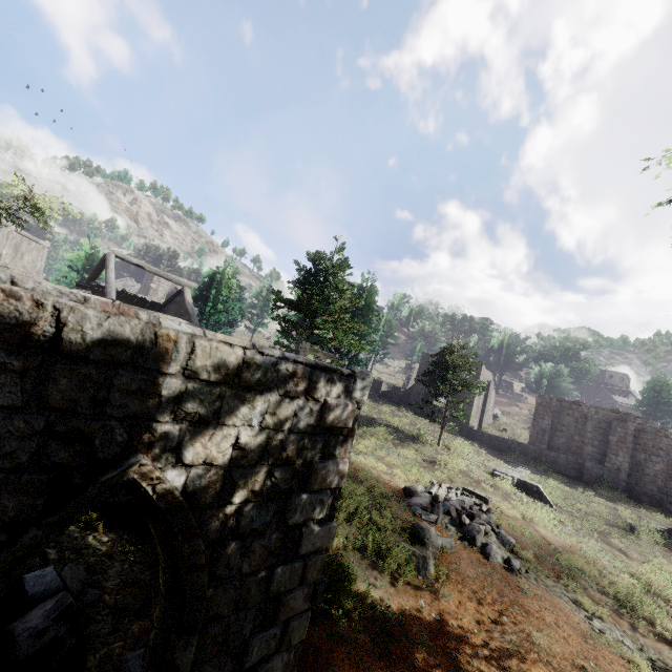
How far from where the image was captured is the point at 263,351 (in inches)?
146

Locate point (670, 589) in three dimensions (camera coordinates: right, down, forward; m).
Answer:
(12.17, 9.23, 12.23)

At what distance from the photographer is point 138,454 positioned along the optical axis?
9.43 feet

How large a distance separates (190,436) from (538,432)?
31449mm

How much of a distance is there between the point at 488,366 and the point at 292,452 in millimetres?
72140

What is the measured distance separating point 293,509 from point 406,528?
7.84m

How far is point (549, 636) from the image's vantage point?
25.8ft

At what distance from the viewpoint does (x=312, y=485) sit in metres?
4.41

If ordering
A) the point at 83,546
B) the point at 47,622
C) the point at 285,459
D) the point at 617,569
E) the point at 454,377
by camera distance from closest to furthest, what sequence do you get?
the point at 285,459 < the point at 47,622 < the point at 83,546 < the point at 617,569 < the point at 454,377

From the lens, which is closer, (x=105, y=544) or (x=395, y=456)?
(x=105, y=544)

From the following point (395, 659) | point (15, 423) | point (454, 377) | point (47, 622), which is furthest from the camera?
point (454, 377)

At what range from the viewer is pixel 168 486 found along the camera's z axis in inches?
119

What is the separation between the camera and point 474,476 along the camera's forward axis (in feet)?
61.9

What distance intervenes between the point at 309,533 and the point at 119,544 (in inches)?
202

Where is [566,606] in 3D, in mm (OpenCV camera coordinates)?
(6645, 7795, 9688)

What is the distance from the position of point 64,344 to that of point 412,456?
19.4 m

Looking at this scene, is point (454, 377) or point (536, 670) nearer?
point (536, 670)

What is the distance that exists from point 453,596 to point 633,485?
80.3ft

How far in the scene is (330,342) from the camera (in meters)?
19.8

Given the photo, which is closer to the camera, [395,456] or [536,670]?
[536,670]

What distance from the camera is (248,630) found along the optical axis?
3.99 m

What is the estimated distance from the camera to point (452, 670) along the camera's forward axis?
20.9ft

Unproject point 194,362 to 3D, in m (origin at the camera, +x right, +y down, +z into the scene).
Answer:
(-1.34, 0.25, 3.18)
